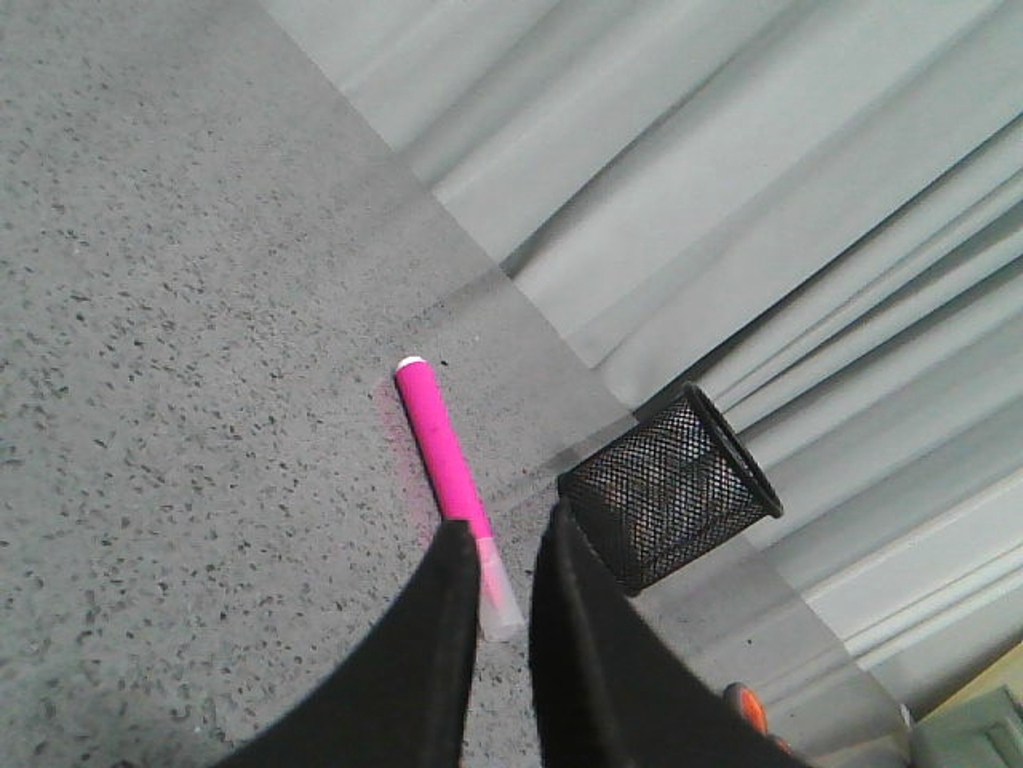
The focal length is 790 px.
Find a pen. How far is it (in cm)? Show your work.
Pixel: (440, 440)
Edges: (408, 357), (508, 638)
Span in the image = √((508 − 408)² + (638 − 357)²) = 298 px
True span ≈ 12.7 cm
Distance from the camera = focal length × true span / span in the image = 790 × 12.7 / 298 = 33.7 cm
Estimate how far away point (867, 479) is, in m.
0.914
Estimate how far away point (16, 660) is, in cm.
14.1
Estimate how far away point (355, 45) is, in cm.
57.3
